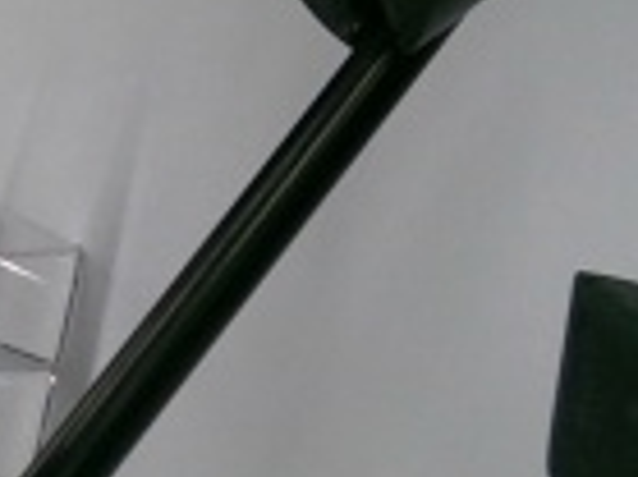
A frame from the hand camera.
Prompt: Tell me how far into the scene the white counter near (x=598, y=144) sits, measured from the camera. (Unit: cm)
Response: It's roughly 24.6 cm from the lens.

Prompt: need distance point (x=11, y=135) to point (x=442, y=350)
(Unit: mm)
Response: I get 204 mm.

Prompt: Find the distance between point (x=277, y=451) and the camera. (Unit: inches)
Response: I'd estimate 10.2 in.

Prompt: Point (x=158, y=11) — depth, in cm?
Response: 35.0 cm from the camera.

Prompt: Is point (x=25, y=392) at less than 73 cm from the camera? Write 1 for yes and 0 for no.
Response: 1

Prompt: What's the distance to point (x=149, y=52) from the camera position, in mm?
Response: Roughly 344 mm from the viewpoint.

